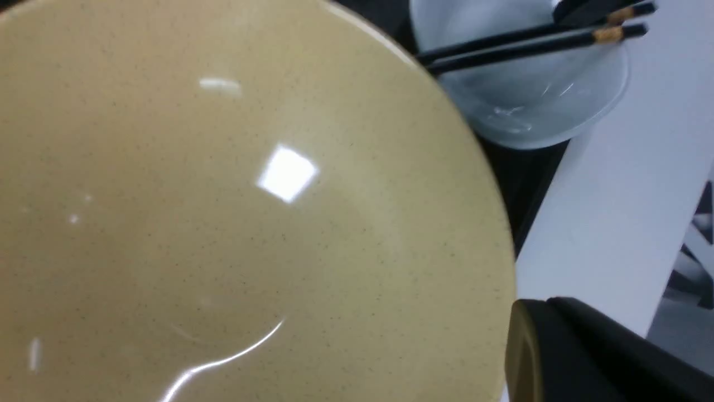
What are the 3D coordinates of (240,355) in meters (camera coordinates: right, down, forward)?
(-0.056, 0.069, 0.237)

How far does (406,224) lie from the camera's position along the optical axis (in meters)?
0.230

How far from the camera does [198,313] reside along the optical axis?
236 millimetres

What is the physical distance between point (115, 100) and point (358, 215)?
115 mm

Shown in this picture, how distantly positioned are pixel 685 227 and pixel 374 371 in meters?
0.235

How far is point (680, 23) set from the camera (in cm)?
35.3

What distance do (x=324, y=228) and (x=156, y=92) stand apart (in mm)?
96

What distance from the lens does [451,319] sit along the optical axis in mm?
212

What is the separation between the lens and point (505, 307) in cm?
19.7

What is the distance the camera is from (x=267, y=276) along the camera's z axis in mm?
246

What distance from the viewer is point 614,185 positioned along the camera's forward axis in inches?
12.55

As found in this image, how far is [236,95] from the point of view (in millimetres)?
227

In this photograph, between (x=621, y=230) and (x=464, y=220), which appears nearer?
(x=464, y=220)

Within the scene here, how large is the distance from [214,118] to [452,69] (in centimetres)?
13.8

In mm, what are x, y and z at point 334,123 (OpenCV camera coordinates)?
(-12, -39, 233)

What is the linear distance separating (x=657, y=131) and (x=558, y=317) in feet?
0.938

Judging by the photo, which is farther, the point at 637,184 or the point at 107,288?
the point at 637,184

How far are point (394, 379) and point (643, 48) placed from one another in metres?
0.282

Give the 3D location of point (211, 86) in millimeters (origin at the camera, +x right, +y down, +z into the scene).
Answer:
(-65, -53, 222)

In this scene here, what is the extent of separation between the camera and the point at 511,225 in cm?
29.4
